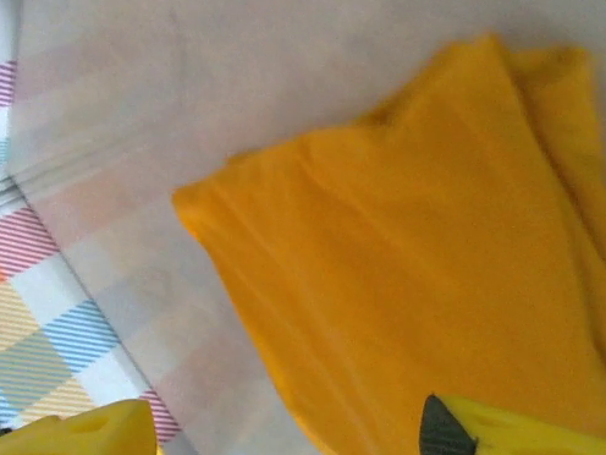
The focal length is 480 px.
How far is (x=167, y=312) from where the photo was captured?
19.04 inches

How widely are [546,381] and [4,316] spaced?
28.71 inches

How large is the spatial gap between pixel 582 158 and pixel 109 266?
512 millimetres

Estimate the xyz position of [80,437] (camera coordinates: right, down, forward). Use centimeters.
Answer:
(-3.5, 3.3, 7.2)

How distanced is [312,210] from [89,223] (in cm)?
38.3

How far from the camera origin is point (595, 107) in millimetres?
138

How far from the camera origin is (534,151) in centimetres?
15.1

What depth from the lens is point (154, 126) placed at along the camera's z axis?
31.8 cm

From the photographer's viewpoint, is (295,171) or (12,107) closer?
(295,171)

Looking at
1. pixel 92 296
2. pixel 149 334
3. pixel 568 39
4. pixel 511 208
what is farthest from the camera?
pixel 92 296

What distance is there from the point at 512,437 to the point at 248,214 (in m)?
0.189

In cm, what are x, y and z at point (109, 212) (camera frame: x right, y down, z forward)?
(-18.9, -1.5, 45.9)

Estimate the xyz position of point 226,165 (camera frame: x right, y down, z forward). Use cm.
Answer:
(-4.1, -3.3, 25.7)

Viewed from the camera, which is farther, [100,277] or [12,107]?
[100,277]

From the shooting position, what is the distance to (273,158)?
226mm

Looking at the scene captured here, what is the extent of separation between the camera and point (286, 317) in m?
0.268

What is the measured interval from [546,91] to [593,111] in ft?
0.045

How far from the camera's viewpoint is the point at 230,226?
0.849 ft

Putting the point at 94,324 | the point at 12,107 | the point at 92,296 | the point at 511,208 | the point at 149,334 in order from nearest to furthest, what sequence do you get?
the point at 511,208, the point at 12,107, the point at 149,334, the point at 92,296, the point at 94,324

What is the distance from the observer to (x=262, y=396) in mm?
419

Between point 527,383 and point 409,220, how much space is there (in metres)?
0.080

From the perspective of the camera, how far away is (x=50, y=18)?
1.130ft

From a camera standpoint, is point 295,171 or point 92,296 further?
point 92,296
